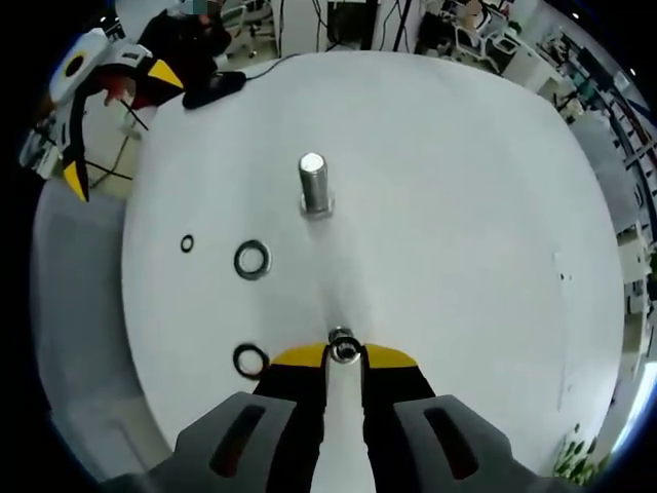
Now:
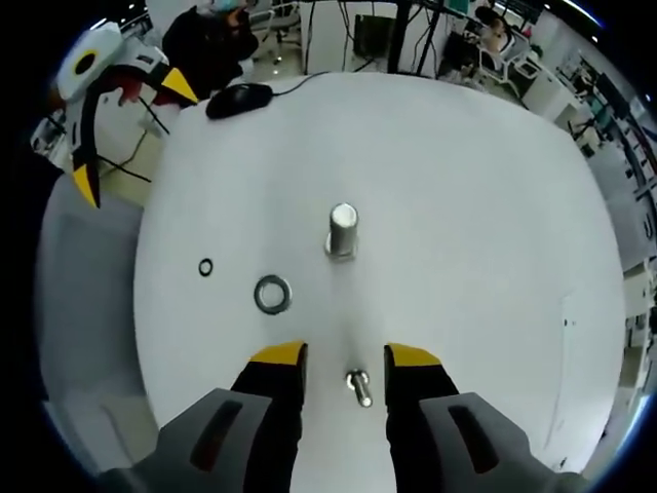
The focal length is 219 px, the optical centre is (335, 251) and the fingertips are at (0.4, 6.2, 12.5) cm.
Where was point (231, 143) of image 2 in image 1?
[207, 128]
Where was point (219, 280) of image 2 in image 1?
[200, 254]
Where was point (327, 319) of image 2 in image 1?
[308, 279]
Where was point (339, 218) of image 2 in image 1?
[307, 165]
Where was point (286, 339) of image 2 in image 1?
[270, 306]
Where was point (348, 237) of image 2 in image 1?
[321, 189]
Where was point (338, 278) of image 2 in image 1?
[316, 236]
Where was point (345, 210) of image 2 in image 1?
[312, 158]
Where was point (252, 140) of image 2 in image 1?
[227, 121]
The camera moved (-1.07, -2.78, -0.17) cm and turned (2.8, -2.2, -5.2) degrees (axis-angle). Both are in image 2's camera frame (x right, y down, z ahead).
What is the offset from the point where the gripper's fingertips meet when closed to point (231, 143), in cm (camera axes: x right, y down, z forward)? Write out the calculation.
Match in image 1: (207, 128)
Lens distortion: too large to triangulate
Depth by eye ~ 23.5 cm
Right of the camera ~ -13.5 cm
Down from the camera ~ -14.1 cm
From the fingertips = (right, down, depth) - fingertips = (-13.5, -14.1, 23.5) - (0.4, 6.2, 12.5) = (-13.9, -20.3, 11.0) cm
Would closing now pinch that exact spot? no
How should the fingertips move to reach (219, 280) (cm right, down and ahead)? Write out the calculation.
Match in image 1: (200, 254)
Lens distortion: too large to triangulate
Depth by eye ~ 18.5 cm
Right of the camera ~ -11.0 cm
Down from the camera ~ 2.7 cm
From the fingertips = (right, down, depth) - fingertips = (-11.0, 2.7, 18.5) - (0.4, 6.2, 12.5) = (-11.4, -3.5, 6.0) cm
Would closing now pinch that exact spot? no
